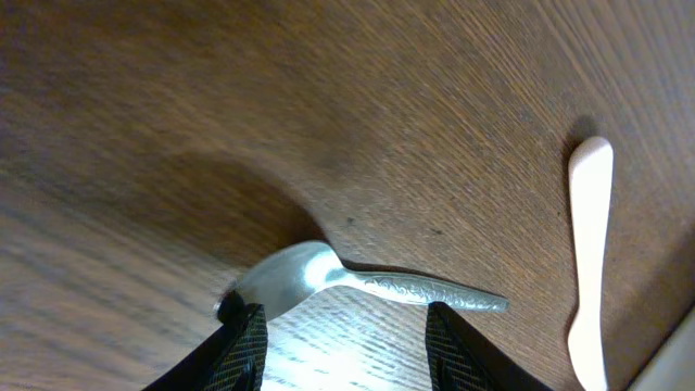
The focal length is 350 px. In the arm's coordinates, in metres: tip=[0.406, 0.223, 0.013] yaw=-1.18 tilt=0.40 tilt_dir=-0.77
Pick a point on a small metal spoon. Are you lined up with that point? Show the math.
Small metal spoon: pixel (305, 269)
Where the gripper would land: (320, 279)
Offset right in the picture: about -0.004 m
Offset up in the picture: about 0.005 m
Picture right, in the arm's axes = (cos(yaw), sin(yaw)) = (cos(-1.18), sin(-1.18)) = (0.381, -0.925)
Picture up, in the arm's axes = (-sin(yaw), cos(yaw)) = (0.925, 0.381)
Move = offset right * picture right + offset up * picture up = -0.004 * (0.381, -0.925) + 0.005 * (0.925, 0.381) = (0.003, 0.006) m
Target = tip + move = (0.406, 0.223) + (0.003, 0.006) = (0.409, 0.229) m
Length of the move = sqrt(0.003^2 + 0.006^2) = 0.007 m
Lined up (within 0.02 m)? 0.007 < 0.02, so yes
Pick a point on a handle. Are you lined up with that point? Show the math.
Handle: pixel (406, 288)
Where the gripper would land: (320, 279)
Offset right in the picture: about 0.034 m
Offset up in the picture: about -0.011 m
Picture right, in the arm's axes = (cos(yaw), sin(yaw)) = (cos(-1.18), sin(-1.18)) = (0.381, -0.925)
Picture up, in the arm's axes = (-sin(yaw), cos(yaw)) = (0.925, 0.381)
Move = offset right * picture right + offset up * picture up = 0.034 * (0.381, -0.925) + (-0.011) * (0.925, 0.381) = (0.003, -0.036) m
Target = tip + move = (0.406, 0.223) + (0.003, -0.036) = (0.409, 0.187) m
Length of the move = sqrt(0.003^2 + (-0.036)^2) = 0.036 m
Lined up (within 0.02 m)? 0.036 >= 0.02, so no
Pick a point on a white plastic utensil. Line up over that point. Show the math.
White plastic utensil: pixel (592, 156)
Where the gripper would land: (320, 279)
Offset right in the picture: about 0.116 m
Offset up in the picture: about 0.035 m
Picture right, in the arm's axes = (cos(yaw), sin(yaw)) = (cos(-1.18), sin(-1.18)) = (0.381, -0.925)
Picture up, in the arm's axes = (-sin(yaw), cos(yaw)) = (0.925, 0.381)
Move = offset right * picture right + offset up * picture up = 0.116 * (0.381, -0.925) + 0.035 * (0.925, 0.381) = (0.077, -0.094) m
Target = tip + move = (0.406, 0.223) + (0.077, -0.094) = (0.483, 0.129) m
Length of the move = sqrt(0.077^2 + (-0.094)^2) = 0.122 m
Lined up before the move (within 0.02 m)? 0.122 >= 0.02, so no
